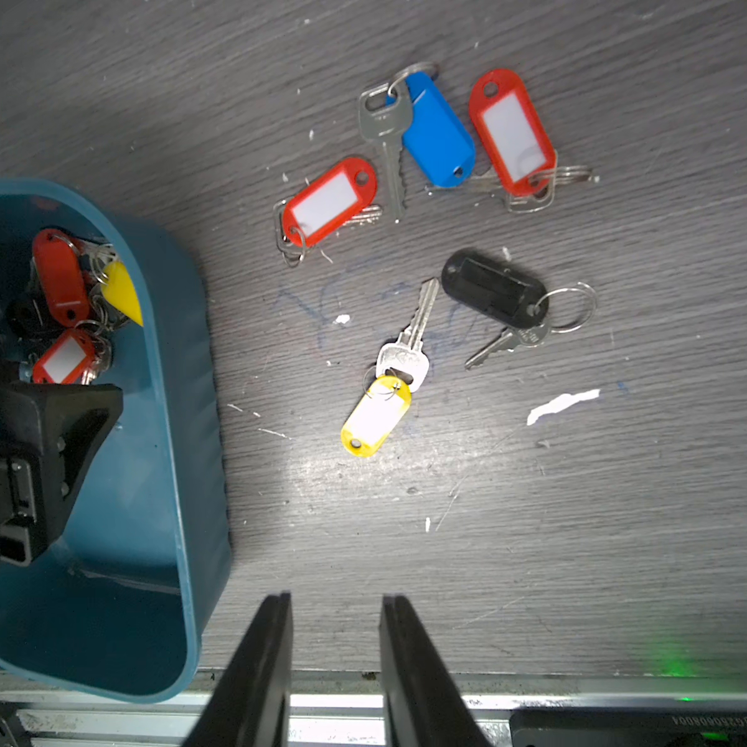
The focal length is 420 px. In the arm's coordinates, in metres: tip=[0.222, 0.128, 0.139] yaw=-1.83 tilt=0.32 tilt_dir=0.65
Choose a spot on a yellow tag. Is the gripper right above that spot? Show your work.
Yellow tag: pixel (380, 411)
Going straight down, the gripper lands at: (416, 411)
Gap right in the picture ≈ -0.018 m
Gap up in the picture ≈ 0.000 m
Picture right, in the arm's axes = (cos(yaw), sin(yaw)) = (cos(-1.83), sin(-1.83)) = (-0.256, -0.967)
Picture up, in the arm's axes = (-sin(yaw), cos(yaw)) = (0.967, -0.256)
Move = gap right × picture right + gap up × picture up = -0.018 × (-0.256, -0.967) + 0.000 × (0.967, -0.256) = (0.005, 0.017) m
Target = tip + move = (0.222, 0.128) + (0.005, 0.017) = (0.227, 0.145) m
Distance to move = √(0.005² + 0.017²) = 0.018 m
Lined up (within 0.02 m)? 0.018 < 0.02, so yes
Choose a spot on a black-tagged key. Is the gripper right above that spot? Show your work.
Black-tagged key: pixel (479, 281)
Going straight down, the gripper lands at: (416, 411)
Gap right in the picture ≈ 0.027 m
Gap up in the picture ≈ 0.062 m
Picture right, in the arm's axes = (cos(yaw), sin(yaw)) = (cos(-1.83), sin(-1.83)) = (-0.256, -0.967)
Picture up, in the arm's axes = (-sin(yaw), cos(yaw)) = (0.967, -0.256)
Move = gap right × picture right + gap up × picture up = 0.027 × (-0.256, -0.967) + 0.062 × (0.967, -0.256) = (0.053, -0.042) m
Target = tip + move = (0.222, 0.128) + (0.053, -0.042) = (0.275, 0.086) m
Distance to move = √(0.053² + (-0.042)²) = 0.068 m
Lined up (within 0.02 m)? 0.068 ≥ 0.02, so no
